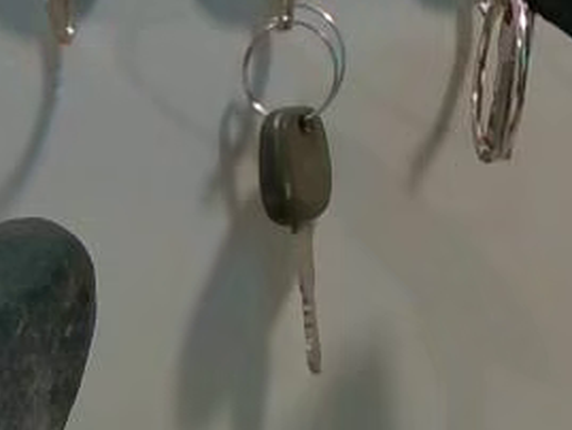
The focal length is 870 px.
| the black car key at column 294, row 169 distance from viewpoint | 0.242 meters |
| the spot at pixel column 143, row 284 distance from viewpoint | 0.272 meters |
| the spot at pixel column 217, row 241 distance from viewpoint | 0.271 meters |
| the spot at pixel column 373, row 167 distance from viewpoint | 0.270 meters |
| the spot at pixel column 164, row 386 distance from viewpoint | 0.281 meters |
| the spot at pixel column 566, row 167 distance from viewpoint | 0.276 meters |
